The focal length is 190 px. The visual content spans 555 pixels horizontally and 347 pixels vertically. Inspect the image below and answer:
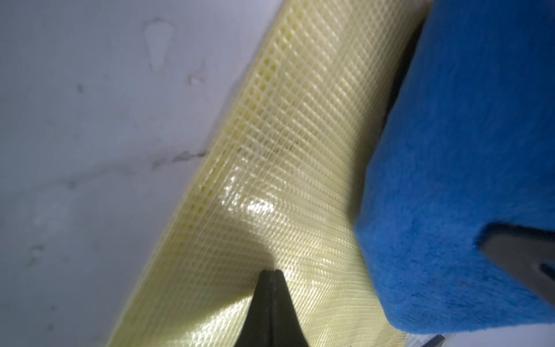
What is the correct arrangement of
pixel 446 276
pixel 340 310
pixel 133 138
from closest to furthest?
1. pixel 133 138
2. pixel 446 276
3. pixel 340 310

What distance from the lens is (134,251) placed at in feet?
0.202

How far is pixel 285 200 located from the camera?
8.3 centimetres

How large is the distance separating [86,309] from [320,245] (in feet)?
0.307

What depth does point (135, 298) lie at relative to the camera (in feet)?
0.218

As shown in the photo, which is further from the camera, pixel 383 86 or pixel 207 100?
pixel 383 86

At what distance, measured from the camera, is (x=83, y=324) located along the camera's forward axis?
0.062m

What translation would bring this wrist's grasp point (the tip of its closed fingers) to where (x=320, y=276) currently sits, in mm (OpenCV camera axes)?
(27, 7, 18)

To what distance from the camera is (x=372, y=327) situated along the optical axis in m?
0.175

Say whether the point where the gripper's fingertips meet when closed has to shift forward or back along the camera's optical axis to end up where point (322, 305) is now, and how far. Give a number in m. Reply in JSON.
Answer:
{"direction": "forward", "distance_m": 0.028}

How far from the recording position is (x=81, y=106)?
0.046 m

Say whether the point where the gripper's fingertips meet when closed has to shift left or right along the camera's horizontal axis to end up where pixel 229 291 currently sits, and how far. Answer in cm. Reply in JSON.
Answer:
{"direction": "left", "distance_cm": 2.0}

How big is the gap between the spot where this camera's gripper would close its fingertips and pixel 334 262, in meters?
0.040

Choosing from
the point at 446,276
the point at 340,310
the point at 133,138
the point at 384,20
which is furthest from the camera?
the point at 340,310

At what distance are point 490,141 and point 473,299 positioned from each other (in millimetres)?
85

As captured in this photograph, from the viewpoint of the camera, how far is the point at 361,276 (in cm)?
13.5

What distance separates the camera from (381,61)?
0.263 feet

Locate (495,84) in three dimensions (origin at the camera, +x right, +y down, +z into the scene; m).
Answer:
(0.070, -0.026, 0.061)

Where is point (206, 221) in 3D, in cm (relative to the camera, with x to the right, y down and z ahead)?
(-2.4, 1.7, 6.9)

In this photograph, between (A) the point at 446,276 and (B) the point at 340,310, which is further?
(B) the point at 340,310

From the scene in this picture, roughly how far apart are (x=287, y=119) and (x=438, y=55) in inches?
2.23

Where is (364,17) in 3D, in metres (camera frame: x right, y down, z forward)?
(0.033, -0.052, 0.070)

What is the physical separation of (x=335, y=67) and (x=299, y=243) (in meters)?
0.074

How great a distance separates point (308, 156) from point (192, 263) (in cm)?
5.9

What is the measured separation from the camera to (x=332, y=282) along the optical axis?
0.121 metres

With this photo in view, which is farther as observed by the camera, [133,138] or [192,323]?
[192,323]

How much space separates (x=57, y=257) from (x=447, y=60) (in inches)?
5.21
